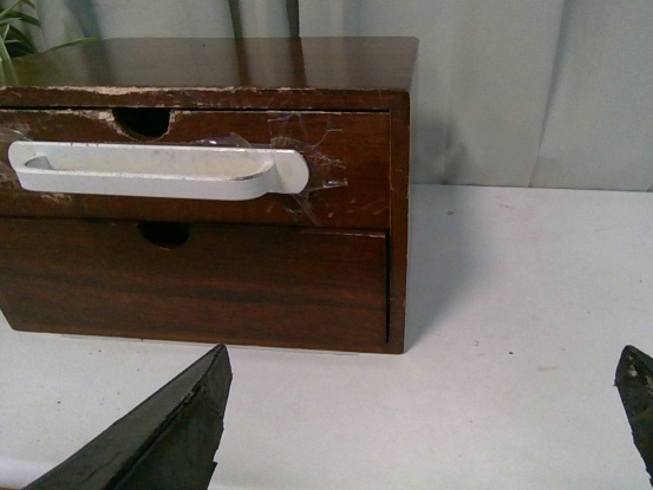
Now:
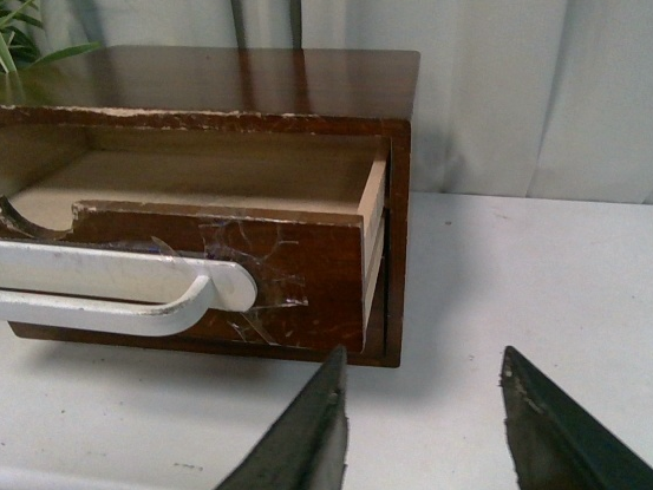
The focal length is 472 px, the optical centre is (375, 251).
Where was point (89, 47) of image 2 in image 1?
[85, 41]
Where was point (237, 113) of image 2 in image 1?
[232, 89]
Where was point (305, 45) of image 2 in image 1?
[302, 34]
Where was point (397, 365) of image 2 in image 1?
[400, 351]
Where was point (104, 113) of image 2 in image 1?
[96, 92]
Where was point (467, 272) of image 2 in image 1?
[470, 260]
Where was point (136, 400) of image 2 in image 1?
[133, 390]
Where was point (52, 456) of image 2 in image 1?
[47, 446]
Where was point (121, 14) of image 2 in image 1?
[117, 9]
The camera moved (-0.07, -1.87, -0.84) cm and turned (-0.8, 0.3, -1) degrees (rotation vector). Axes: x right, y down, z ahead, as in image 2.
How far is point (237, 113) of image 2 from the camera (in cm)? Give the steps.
Match in image 1: (232, 89)
Lens distortion: small
With the camera's turn undone = (232, 89) rotated by (0.8, -0.3, 1) degrees = (232, 79)
Shift in y = 79 - 113 = -34 px
Pixels from centre = 79 - 251 = -172 px
Depth = (focal length * move down - pixels from centre * move ahead) / shift = (472 * (-1.87) - (-172) * (-0.84)) / (-34) = (-882.64 - 144.48) / (-34) = -1027.12 / (-34) = 30.2 cm
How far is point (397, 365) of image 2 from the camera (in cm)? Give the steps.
Match in image 1: (400, 351)
Lens distortion: small
With the camera's turn undone = (400, 351) rotated by (0.8, -0.3, 1) degrees = (396, 345)
Shift in y = 345 - 365 = -20 px
Pixels from centre = 345 - 251 = 94 px
Depth = (focal length * move down - pixels from centre * move ahead) / shift = (472 * (-1.87) - 94 * (-0.84)) / (-20) = (-882.64 - (-78.96)) / (-20) = -803.68 / (-20) = 40.2 cm
